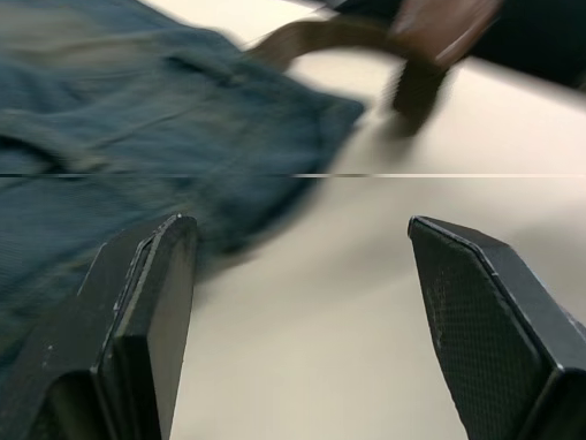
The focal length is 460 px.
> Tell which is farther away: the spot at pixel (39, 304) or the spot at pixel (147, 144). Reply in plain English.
The spot at pixel (147, 144) is further.
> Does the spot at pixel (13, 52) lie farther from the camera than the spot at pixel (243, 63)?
No.
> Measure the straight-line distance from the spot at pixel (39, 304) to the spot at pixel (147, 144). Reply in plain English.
Approximately 3.9 inches.
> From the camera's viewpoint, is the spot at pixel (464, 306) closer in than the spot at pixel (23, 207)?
Yes.
